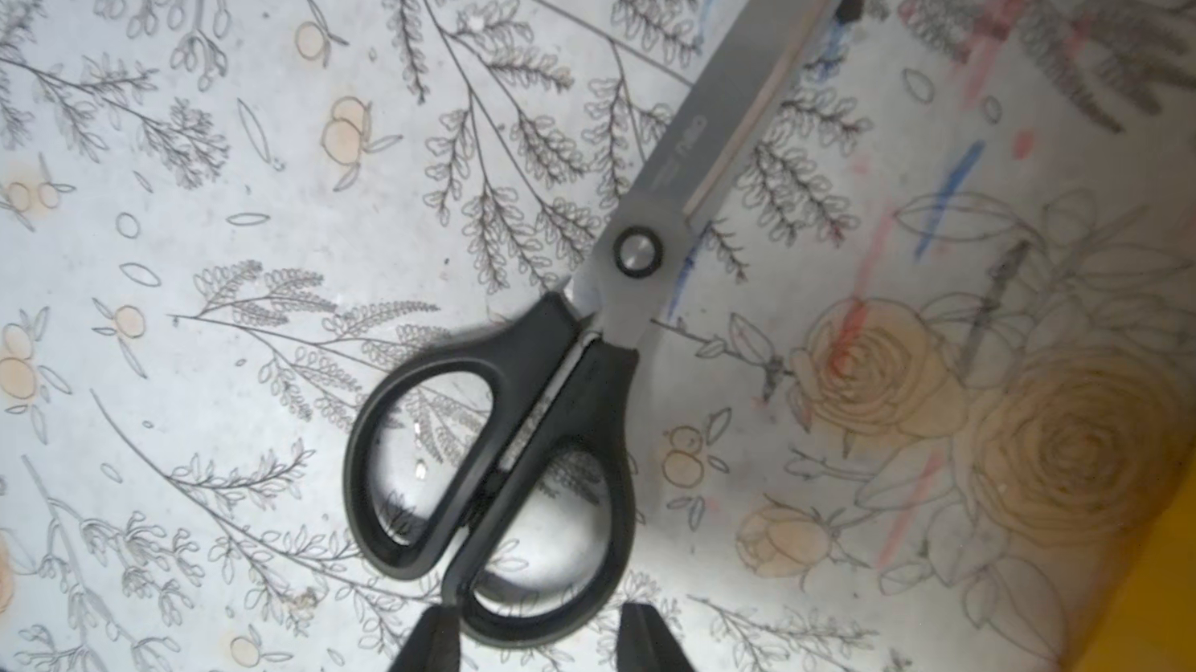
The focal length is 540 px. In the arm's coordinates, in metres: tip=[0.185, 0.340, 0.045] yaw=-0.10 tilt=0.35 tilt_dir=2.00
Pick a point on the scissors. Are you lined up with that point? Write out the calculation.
Scissors: at (563, 351)
Spot straight below the gripper: (566, 533)
Error right in the picture ≈ -0.001 m
Error up in the picture ≈ 0.041 m
Picture right, in the arm's axes = (cos(yaw), sin(yaw)) = (cos(-0.10), sin(-0.10)) = (0.995, -0.100)
Picture up, in the arm's axes = (-sin(yaw), cos(yaw)) = (0.100, 0.995)
Move = error right * picture right + error up * picture up = -0.001 * (0.995, -0.100) + 0.041 * (0.100, 0.995) = (0.003, 0.041) m
Target = tip + move = (0.185, 0.340) + (0.003, 0.041) = (0.188, 0.381) m
Distance to move = sqrt(0.003^2 + 0.041^2) = 0.041 m
Lined up (within 0.02 m)? 0.041 >= 0.02, so no
